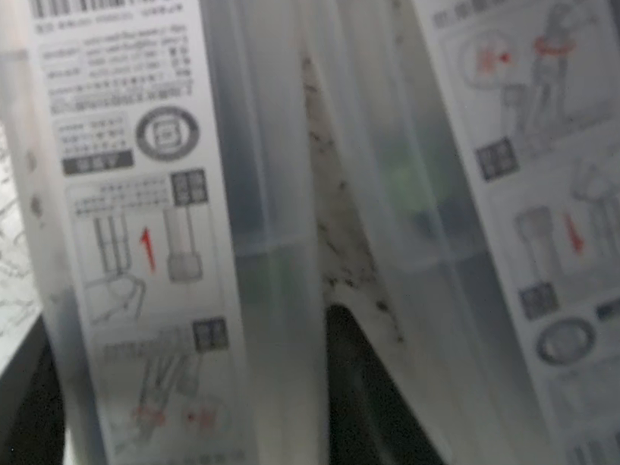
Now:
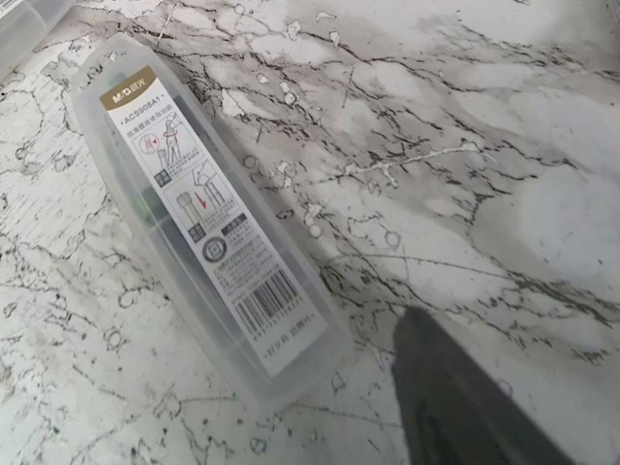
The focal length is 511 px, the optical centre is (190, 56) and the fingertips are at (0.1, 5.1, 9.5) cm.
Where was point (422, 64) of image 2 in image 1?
out of view
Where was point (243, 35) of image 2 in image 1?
out of view
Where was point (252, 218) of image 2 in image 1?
out of view
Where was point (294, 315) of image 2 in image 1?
out of view
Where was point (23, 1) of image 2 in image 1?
out of view
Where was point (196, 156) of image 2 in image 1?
[600, 125]
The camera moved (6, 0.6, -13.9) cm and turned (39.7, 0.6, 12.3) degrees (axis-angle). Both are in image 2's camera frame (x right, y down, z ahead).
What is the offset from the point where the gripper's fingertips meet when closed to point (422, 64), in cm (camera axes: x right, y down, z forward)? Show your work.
In image 1: out of view, so can't triangulate
Depth by eye ≈ 22.7 cm
Right of the camera = (x - centre x) * depth / focal length = (422 - 190) * 22.7 / 511 = 10.3 cm
Down from the camera = (y - centre y) * depth / focal length = (64 - 56) * 22.7 / 511 = 0.4 cm
From the fingertips = (right, down, depth) - fingertips = (10.3, 0.4, 22.7) - (0.1, 5.1, 9.5) = (10.2, -4.7, 13.2) cm
Would closing now pinch that exact spot? no
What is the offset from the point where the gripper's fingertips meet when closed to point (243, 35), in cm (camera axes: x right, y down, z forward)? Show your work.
In image 1: out of view, so can't triangulate
Depth by eye ≈ 23.8 cm
Right of the camera = (x - centre x) * depth / focal length = (243 - 190) * 23.8 / 511 = 2.5 cm
Down from the camera = (y - centre y) * depth / focal length = (35 - 56) * 23.8 / 511 = -1.0 cm
From the fingertips = (right, down, depth) - fingertips = (2.5, -1.0, 23.8) - (0.1, 5.1, 9.5) = (2.4, -6.1, 14.3) cm
Would closing now pinch that exact spot? no
